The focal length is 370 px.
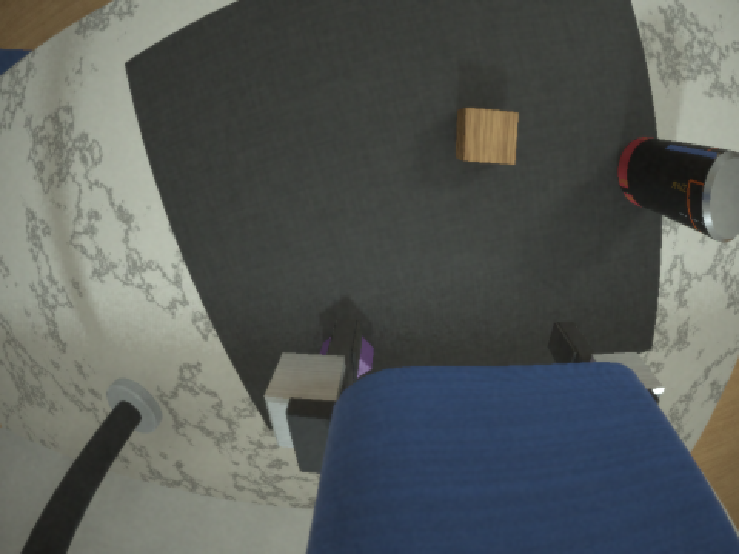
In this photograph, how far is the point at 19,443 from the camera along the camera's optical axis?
550 millimetres

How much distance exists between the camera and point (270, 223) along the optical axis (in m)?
0.32

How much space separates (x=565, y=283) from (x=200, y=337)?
385 millimetres

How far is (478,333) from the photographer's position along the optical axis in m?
0.34

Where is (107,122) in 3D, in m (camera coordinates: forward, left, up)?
(0.286, 0.272, 0.158)

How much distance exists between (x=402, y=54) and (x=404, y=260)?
0.18 m

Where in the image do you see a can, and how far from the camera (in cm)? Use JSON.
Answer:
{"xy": [690, 185], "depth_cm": 17.4}

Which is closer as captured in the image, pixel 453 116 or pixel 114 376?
pixel 453 116

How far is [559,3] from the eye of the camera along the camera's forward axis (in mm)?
220

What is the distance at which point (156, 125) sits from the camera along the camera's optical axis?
28.7cm

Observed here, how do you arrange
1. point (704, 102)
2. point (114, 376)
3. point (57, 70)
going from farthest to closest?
point (114, 376) > point (57, 70) > point (704, 102)

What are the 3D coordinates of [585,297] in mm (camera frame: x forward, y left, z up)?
(322, -216, -21)

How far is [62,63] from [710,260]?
30.48 inches

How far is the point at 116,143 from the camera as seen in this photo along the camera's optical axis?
0.967ft

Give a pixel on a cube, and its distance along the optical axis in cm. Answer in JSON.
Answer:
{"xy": [487, 136], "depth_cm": 23.9}

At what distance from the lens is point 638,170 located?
23.6cm

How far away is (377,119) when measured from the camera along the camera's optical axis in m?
0.28

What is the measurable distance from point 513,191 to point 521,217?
25 millimetres
